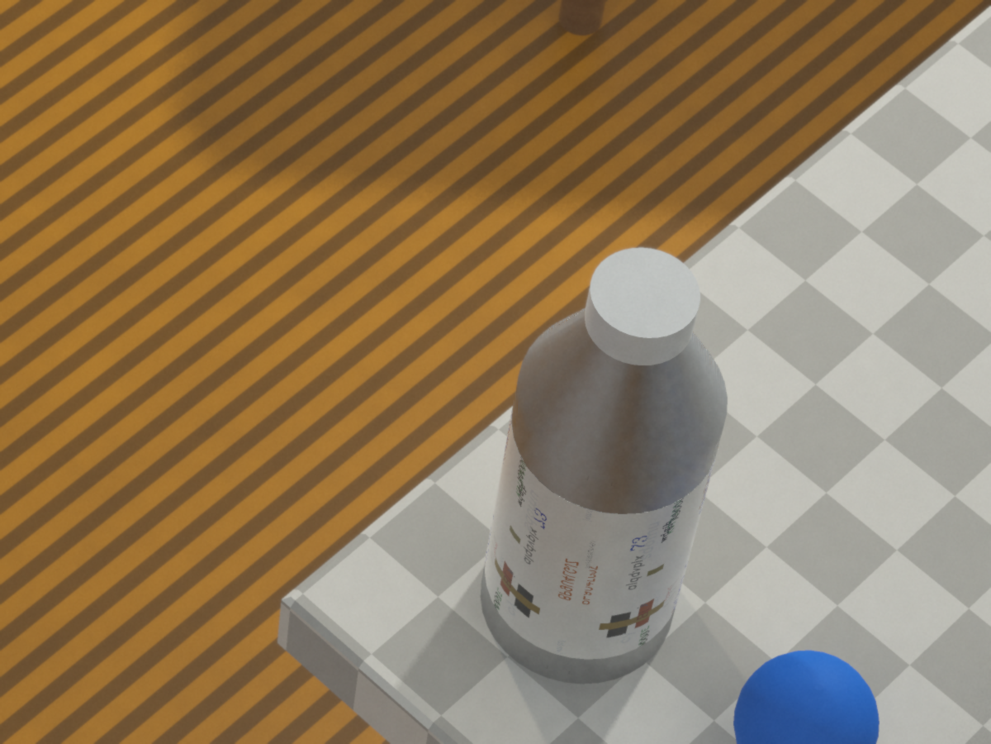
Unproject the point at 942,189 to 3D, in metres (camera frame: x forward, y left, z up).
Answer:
(1.220, -0.150, 0.061)

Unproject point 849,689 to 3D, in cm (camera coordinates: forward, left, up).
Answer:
(106.0, -10.3, -9.2)

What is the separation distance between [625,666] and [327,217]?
1148 mm

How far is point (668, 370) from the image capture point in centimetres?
99.4

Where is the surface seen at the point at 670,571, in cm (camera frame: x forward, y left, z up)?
(106.3, -5.1, -5.8)

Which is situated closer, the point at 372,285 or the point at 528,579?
the point at 528,579

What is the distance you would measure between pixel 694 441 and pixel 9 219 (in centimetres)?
124.3

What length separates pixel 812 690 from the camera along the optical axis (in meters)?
1.056

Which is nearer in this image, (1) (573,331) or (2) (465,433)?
(1) (573,331)

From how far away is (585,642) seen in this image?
3.539 feet

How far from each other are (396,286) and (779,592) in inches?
42.91

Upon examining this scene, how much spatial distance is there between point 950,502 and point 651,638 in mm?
118

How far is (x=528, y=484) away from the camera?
1.031 meters

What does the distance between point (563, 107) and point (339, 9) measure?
0.158 m

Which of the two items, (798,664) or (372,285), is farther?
(372,285)

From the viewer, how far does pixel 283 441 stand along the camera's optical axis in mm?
2127

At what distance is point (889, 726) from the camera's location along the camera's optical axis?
3.612 ft

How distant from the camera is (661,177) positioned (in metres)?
2.264

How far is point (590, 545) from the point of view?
1.035 meters

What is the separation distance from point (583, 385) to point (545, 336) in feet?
0.104

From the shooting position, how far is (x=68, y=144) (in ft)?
7.331
